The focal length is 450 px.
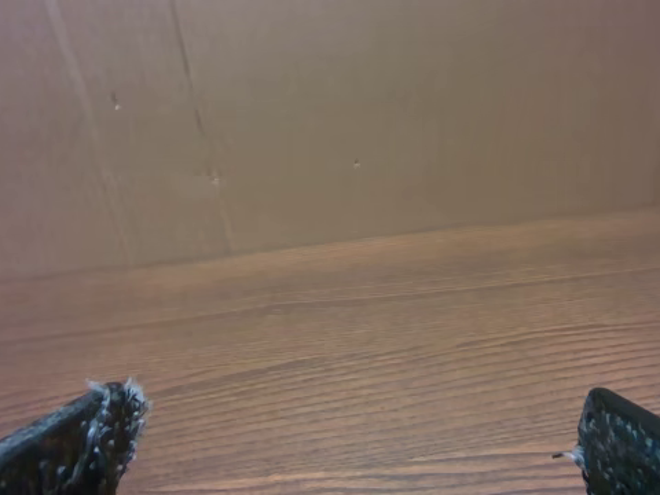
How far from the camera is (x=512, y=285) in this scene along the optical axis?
1.554 feet

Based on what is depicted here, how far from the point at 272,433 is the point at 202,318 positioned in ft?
0.668

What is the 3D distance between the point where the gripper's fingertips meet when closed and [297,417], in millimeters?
275

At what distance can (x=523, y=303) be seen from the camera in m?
0.439

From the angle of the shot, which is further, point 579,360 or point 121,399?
point 579,360

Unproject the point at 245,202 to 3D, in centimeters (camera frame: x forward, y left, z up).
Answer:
(62.8, 11.5, 6.2)

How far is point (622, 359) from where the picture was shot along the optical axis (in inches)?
13.69

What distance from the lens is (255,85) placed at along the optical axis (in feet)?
1.848

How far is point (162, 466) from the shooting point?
1.075 ft

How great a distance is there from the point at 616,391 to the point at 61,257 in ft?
2.303

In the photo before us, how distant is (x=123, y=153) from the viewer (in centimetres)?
60.4

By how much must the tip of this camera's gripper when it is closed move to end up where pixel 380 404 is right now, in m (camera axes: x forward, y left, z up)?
(0.253, -0.033, -0.089)

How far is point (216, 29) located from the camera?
538 mm

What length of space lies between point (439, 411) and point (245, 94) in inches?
17.23

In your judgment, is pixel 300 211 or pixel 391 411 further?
pixel 300 211

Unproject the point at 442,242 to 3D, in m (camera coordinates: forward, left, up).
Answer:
(0.592, -0.152, 0.007)

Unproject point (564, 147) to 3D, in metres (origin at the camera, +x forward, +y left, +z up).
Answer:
(0.583, -0.320, 0.136)

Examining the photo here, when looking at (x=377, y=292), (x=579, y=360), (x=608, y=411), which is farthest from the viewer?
(x=377, y=292)

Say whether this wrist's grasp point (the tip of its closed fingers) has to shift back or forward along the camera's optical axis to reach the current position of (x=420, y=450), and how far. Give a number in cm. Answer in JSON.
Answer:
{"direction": "forward", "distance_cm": 20.8}

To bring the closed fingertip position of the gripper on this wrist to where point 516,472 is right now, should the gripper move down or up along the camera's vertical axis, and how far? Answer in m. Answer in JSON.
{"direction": "down", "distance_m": 0.109}

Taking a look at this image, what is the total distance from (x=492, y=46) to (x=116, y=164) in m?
0.508

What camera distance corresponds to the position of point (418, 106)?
567 millimetres

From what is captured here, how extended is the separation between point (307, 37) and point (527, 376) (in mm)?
445

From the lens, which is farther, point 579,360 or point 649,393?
point 579,360

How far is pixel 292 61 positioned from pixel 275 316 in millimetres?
310

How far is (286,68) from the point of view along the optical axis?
0.553m

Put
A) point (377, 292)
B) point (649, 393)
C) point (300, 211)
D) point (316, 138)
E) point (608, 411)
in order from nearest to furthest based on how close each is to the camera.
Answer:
1. point (608, 411)
2. point (649, 393)
3. point (377, 292)
4. point (316, 138)
5. point (300, 211)
